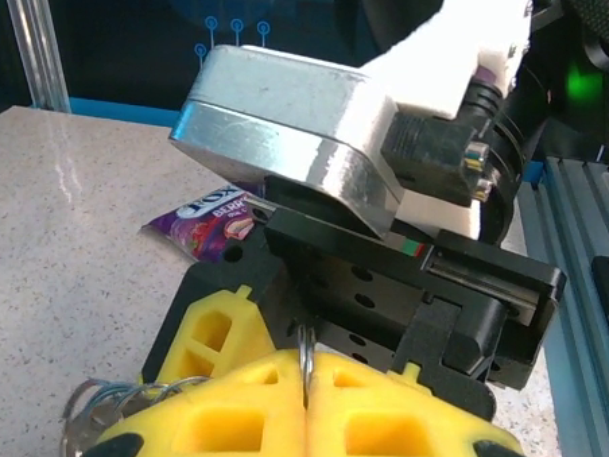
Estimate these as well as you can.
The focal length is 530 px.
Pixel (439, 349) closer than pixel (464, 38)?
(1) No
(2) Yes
1

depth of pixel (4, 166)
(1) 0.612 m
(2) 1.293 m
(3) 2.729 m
1

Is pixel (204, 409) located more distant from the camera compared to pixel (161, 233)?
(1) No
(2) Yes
1

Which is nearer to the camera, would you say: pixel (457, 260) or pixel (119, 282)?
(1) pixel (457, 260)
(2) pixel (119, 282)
1

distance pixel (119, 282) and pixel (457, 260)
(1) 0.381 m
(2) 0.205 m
1

